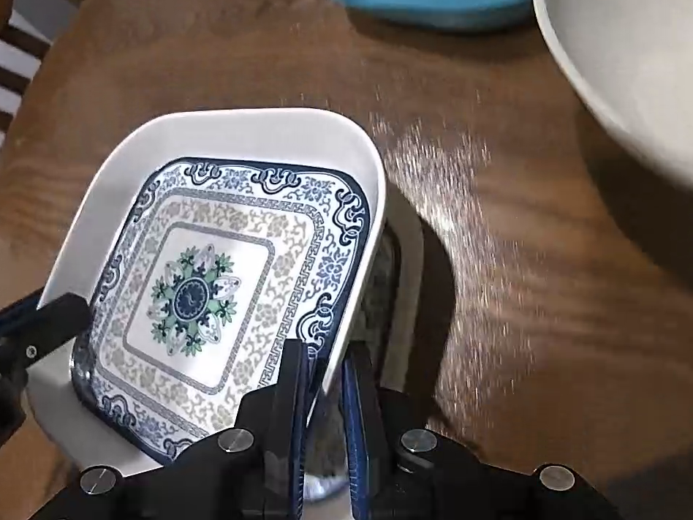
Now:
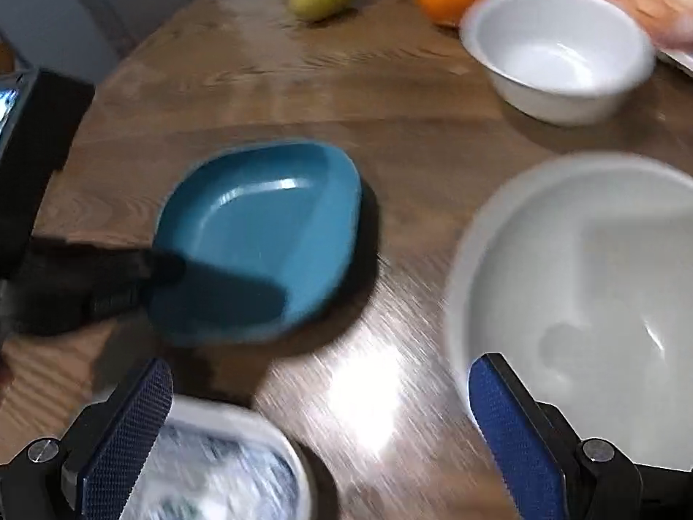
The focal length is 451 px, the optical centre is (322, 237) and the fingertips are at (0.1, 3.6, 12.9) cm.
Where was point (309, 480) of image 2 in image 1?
[389, 215]
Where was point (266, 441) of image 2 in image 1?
[338, 166]
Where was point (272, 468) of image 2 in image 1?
[340, 201]
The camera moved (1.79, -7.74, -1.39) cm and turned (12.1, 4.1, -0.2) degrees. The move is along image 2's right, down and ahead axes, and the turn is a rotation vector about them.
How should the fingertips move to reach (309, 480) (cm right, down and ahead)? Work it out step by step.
Match in image 1: (389, 215)
Lens distortion: too large to triangulate
Depth: about 18.7 cm
Right of the camera: about -0.6 cm
Down from the camera: about 11.2 cm
Offset = (right, down, depth) - fingertips = (-0.6, 11.2, 18.7) - (0.1, 3.6, 12.9) = (-0.7, 7.6, 5.8) cm
Is that point where the fingertips would close? no
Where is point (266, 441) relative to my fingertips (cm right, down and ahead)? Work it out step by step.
Match in image 1: (338, 166)
Lens distortion: too large to triangulate
Depth: about 19.9 cm
Right of the camera: about -2.7 cm
Down from the camera: about 9.7 cm
Offset = (right, down, depth) - fingertips = (-2.7, 9.7, 19.9) - (0.1, 3.6, 12.9) = (-2.8, 6.1, 7.0) cm
Is that point where the fingertips would close? no
